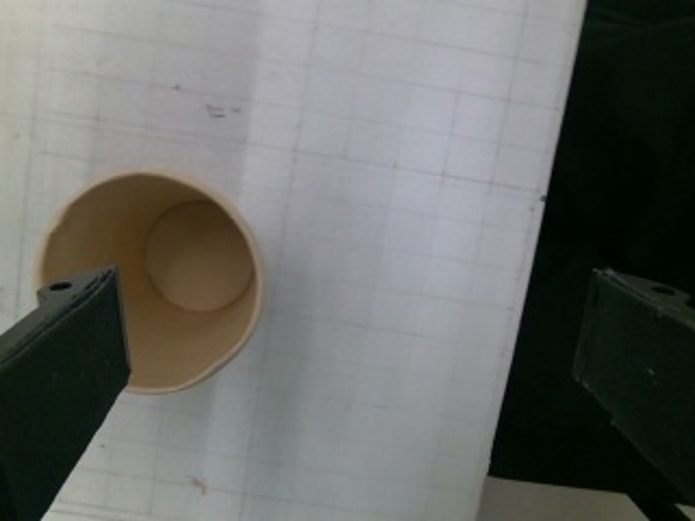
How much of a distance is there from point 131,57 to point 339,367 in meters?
0.179

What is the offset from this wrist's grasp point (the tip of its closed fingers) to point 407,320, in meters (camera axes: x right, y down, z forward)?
(0.030, 0.022, 0.124)

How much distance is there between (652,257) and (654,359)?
33.4 cm

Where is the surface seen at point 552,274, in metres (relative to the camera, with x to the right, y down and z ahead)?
(0.149, 0.010, 0.359)

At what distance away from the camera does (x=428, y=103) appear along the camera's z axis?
0.227m

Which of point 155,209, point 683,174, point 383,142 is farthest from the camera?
point 683,174

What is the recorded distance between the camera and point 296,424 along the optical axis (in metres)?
0.239

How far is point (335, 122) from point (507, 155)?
8.4cm

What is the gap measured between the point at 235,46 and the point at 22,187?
122mm

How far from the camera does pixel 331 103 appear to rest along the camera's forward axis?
0.729ft

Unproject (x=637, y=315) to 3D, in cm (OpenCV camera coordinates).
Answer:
(4.1, 0.8, 7.1)

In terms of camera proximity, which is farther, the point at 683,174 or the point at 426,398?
the point at 683,174

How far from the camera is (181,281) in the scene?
0.223m

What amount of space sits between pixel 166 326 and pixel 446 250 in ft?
0.448

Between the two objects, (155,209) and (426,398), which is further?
(426,398)

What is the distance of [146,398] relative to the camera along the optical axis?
230 millimetres

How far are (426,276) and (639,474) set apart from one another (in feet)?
0.921

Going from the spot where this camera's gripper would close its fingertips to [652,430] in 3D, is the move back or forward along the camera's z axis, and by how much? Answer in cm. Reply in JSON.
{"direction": "back", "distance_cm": 4.7}

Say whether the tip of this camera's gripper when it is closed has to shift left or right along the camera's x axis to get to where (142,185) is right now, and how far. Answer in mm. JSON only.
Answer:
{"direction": "left", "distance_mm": 70}

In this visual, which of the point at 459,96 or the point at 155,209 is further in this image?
the point at 459,96

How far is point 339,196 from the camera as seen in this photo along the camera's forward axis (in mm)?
228

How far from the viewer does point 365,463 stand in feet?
0.803

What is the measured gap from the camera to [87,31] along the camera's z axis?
20.7 centimetres

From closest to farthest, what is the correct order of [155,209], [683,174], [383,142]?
1. [155,209]
2. [383,142]
3. [683,174]

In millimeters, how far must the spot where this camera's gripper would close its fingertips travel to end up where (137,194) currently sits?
99

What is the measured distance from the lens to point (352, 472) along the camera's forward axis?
0.245m

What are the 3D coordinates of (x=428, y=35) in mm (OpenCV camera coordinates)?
(37, -105, 223)
